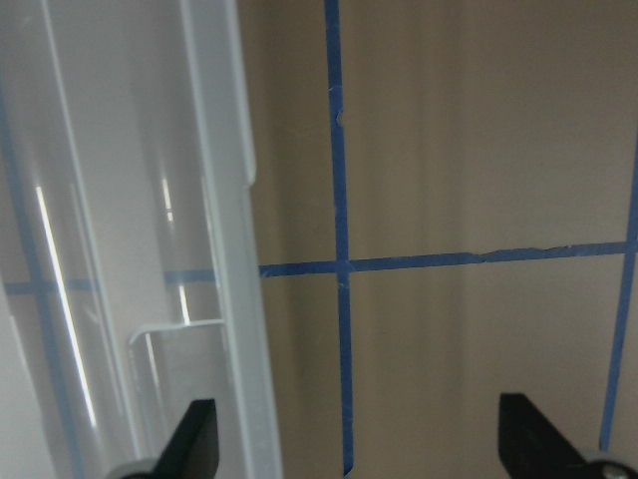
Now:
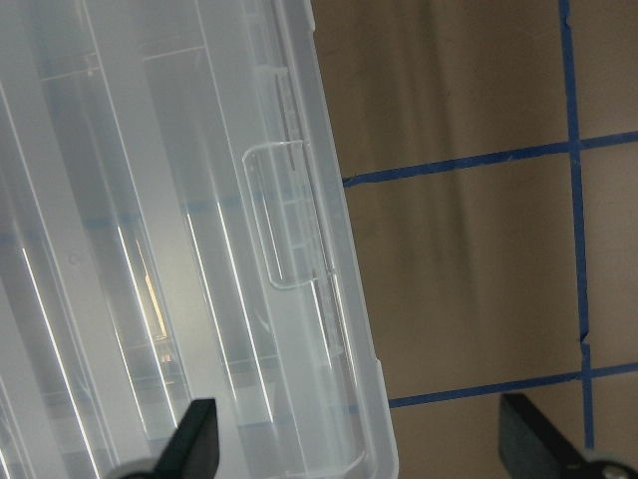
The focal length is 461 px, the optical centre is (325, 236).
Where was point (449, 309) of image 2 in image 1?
hidden
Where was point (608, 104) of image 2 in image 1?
[385, 223]
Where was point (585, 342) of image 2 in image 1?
[349, 477]
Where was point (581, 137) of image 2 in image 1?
[350, 257]
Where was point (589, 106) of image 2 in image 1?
[362, 223]
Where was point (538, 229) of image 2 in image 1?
[298, 355]
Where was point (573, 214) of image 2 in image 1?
[339, 342]
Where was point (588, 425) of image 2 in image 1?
out of view
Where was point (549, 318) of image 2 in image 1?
[309, 451]
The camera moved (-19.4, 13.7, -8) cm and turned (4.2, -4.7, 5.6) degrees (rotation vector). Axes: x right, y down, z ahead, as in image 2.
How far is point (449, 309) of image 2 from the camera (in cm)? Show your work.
In image 1: hidden, so can't triangulate
Estimated depth: about 47.8 cm
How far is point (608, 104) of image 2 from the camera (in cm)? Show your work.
In image 1: (385, 223)
Lens distortion: small
Corrected for the turn = (385, 223) rotated by (-4.2, 4.7, -5.6) degrees = (424, 249)
Parallax in x = 424 - 608 = -184 px
Pixels from centre = 424 - 325 = 99 px
Depth = (focal length * move right - pixels from centre * move ahead) / parallax = (461 * (-19.4) - 99 * (-8)) / (-184) = (-8943.4 - (-792)) / (-184) = -8151.4 / (-184) = 44.3 cm
